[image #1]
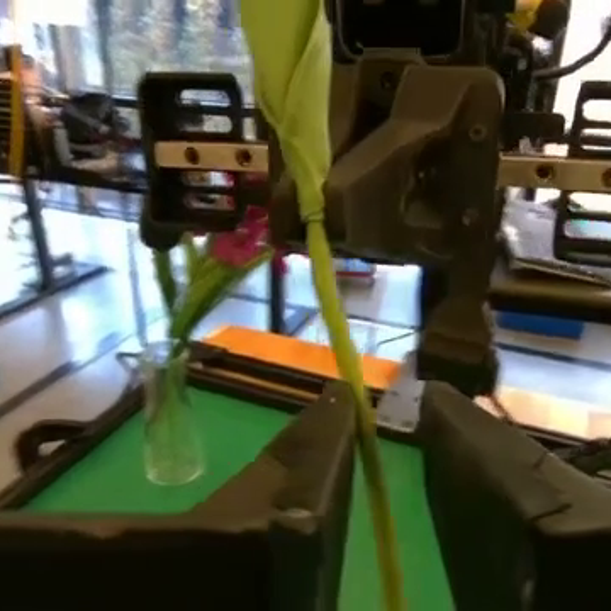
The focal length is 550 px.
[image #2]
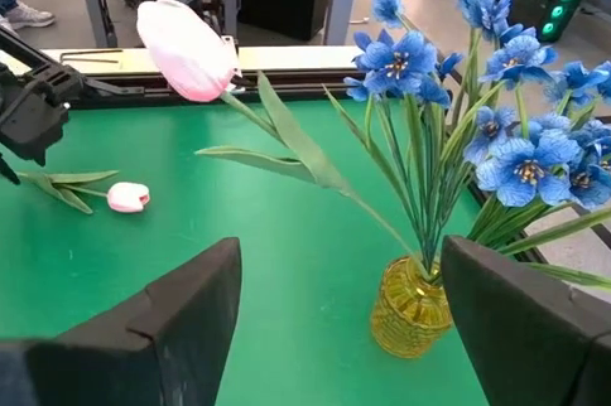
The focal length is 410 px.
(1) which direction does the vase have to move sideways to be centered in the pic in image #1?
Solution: right
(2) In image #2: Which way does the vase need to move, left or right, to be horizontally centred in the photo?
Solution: left
